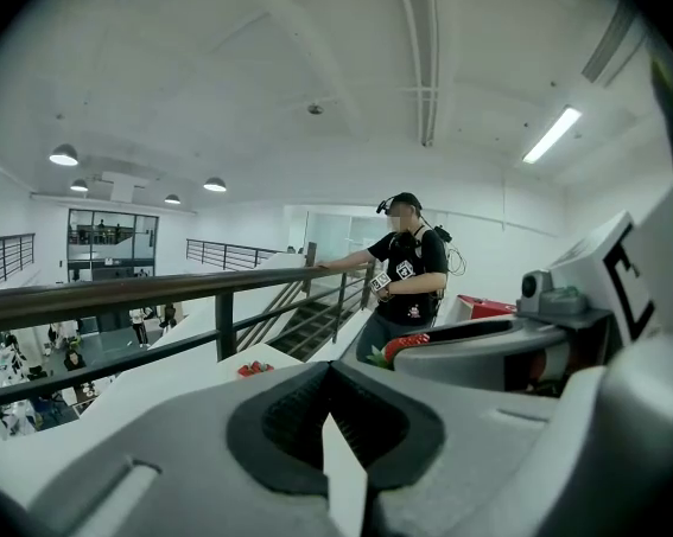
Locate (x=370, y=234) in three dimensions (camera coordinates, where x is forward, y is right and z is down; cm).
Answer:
(472.5, 92.2, -92.6)

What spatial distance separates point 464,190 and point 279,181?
3.684 meters

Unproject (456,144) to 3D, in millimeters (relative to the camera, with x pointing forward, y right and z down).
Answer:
(2510, 2136, -2230)

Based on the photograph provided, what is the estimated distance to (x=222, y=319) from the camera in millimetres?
553

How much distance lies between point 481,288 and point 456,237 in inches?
37.73

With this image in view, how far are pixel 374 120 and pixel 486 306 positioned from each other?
3.300 meters

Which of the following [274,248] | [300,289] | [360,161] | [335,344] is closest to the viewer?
[335,344]

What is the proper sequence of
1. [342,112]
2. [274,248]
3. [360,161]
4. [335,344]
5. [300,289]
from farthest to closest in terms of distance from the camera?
[274,248]
[300,289]
[360,161]
[342,112]
[335,344]

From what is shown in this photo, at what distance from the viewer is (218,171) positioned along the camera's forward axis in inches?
155.08

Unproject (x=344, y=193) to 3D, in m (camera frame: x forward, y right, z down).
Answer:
(3.291, 0.163, -1.431)

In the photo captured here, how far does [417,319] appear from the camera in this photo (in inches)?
35.23

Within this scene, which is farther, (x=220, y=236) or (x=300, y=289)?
(x=220, y=236)

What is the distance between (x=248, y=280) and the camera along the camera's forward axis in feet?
2.087

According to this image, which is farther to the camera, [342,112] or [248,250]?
[248,250]

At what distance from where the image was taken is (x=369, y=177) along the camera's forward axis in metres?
3.115

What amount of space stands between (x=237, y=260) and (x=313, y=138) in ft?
11.812

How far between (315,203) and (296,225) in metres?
1.192

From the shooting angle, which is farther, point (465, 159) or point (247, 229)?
point (247, 229)

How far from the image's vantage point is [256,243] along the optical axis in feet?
14.501

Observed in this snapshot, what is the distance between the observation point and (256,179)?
3.880 m

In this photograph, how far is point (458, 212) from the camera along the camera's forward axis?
2.610 meters

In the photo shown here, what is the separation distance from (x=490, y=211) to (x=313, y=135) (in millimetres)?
3525

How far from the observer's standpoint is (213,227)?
15.619 feet
